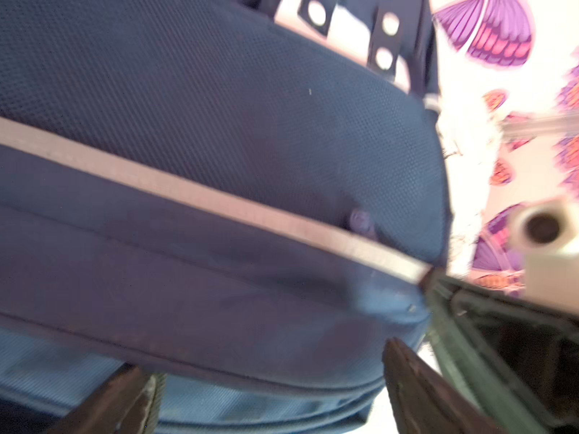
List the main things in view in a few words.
Navy bag, dark gripper fingers, butterfly-patterned cloth
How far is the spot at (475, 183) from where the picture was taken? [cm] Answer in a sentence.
The estimated depth of the spot at (475, 183) from the camera is 56.2 centimeters.
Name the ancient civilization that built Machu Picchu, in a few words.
The Inca
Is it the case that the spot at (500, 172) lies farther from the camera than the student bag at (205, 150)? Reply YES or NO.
YES.
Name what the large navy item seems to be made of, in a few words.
Woven fabric
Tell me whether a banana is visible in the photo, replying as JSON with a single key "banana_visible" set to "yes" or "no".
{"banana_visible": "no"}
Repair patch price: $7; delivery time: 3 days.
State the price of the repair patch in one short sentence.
The repair patch costs $7.
